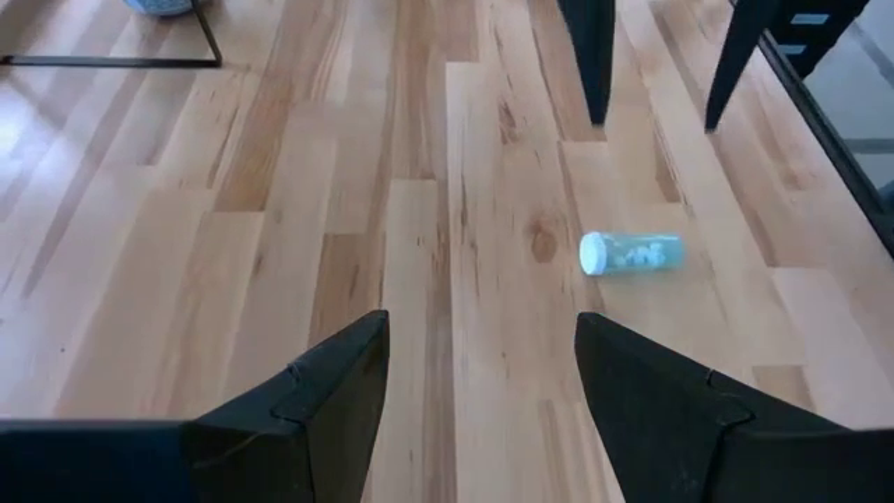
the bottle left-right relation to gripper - right
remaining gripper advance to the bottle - 17.8 cm
